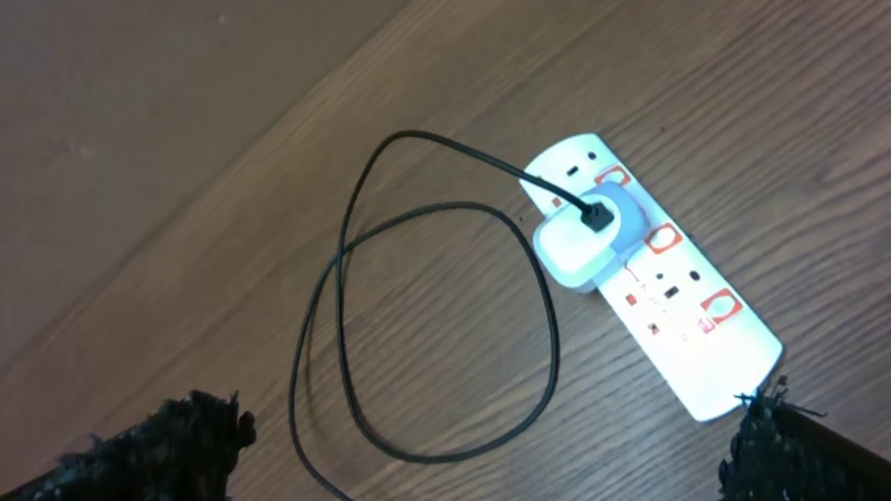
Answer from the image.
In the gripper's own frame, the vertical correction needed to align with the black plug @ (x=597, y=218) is 5.0 cm down.
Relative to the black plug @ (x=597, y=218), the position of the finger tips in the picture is lower.
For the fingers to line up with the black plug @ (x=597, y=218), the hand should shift 6.2 cm to the right.
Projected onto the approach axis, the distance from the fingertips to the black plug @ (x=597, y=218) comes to 21.5 cm.
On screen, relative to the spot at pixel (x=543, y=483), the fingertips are higher.
